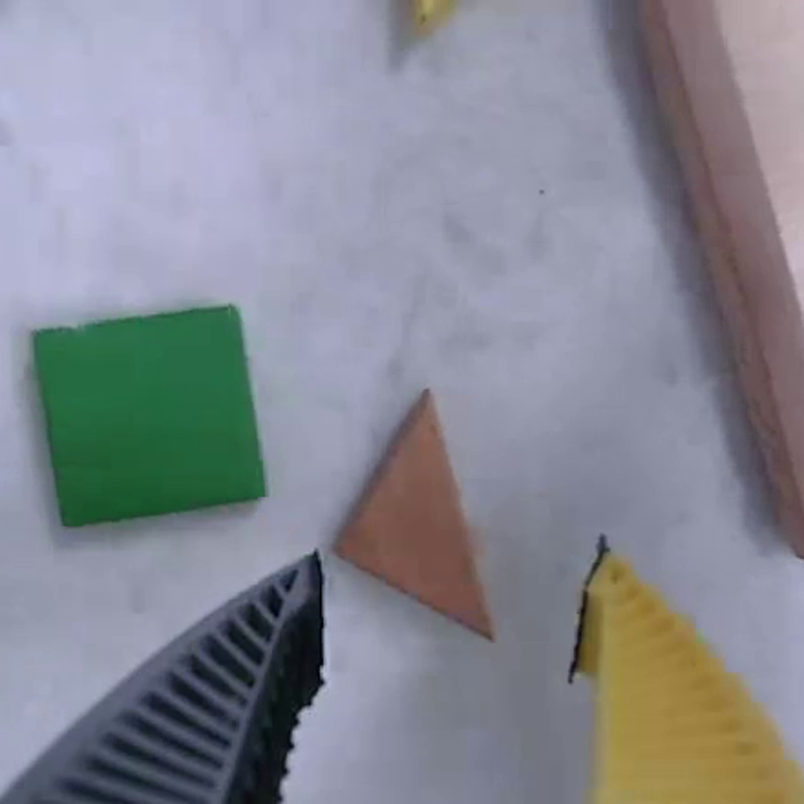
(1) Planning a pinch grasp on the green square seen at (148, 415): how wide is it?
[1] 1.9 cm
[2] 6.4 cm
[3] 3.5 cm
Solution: [3]
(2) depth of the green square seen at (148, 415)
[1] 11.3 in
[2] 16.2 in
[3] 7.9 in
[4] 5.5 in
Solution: [4]
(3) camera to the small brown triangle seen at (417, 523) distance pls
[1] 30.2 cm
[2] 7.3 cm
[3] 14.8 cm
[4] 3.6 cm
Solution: [3]
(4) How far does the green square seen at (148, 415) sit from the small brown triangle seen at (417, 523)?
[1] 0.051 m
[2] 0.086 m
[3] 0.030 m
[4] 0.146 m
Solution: [1]
